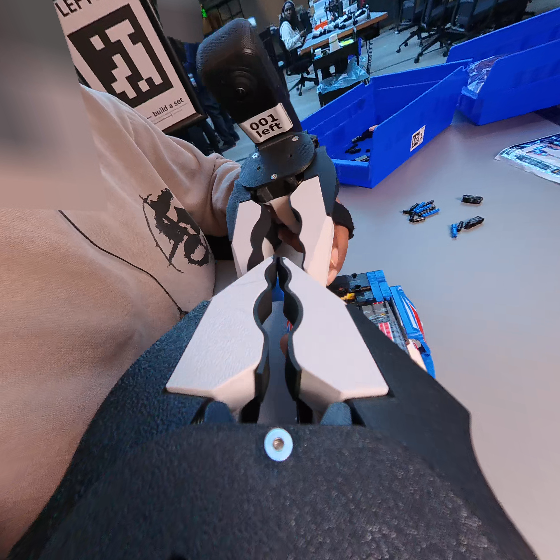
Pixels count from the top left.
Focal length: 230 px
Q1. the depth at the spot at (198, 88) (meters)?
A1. 2.632 meters

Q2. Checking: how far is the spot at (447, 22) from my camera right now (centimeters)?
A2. 307.0 centimeters

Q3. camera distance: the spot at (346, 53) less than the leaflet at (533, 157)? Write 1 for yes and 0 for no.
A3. 0

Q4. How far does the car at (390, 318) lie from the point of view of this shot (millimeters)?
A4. 183 millimeters

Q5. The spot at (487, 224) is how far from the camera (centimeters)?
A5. 29.6 centimeters

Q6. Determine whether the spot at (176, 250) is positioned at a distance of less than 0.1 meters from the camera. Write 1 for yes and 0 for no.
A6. 0

